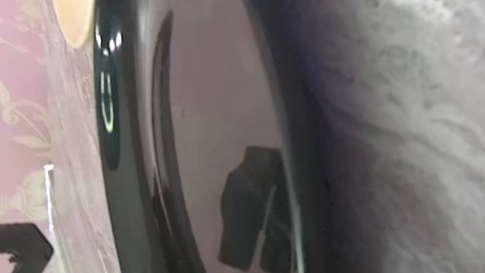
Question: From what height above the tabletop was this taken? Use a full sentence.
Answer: The camera is 0.060 meters above the tabletop.

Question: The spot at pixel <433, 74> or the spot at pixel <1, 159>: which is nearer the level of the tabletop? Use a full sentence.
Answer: The one that's lower is the spot at pixel <433, 74>.

